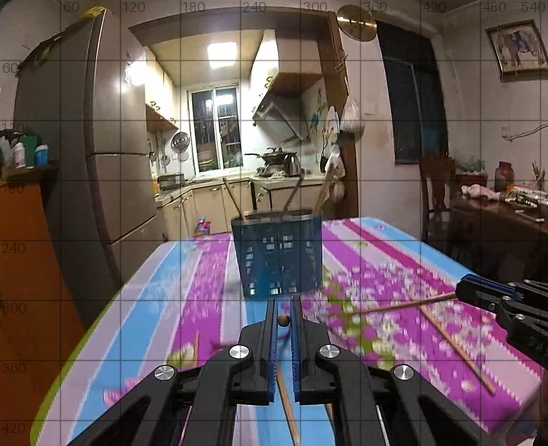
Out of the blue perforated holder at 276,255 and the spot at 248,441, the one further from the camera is the blue perforated holder at 276,255.
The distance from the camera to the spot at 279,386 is 226 mm.
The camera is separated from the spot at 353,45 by 1383 mm.
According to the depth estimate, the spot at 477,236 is 914 mm from the camera.
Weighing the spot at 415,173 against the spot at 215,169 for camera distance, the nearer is the spot at 415,173.
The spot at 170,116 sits 2688 mm from the camera.
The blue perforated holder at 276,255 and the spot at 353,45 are 1789 mm apart.
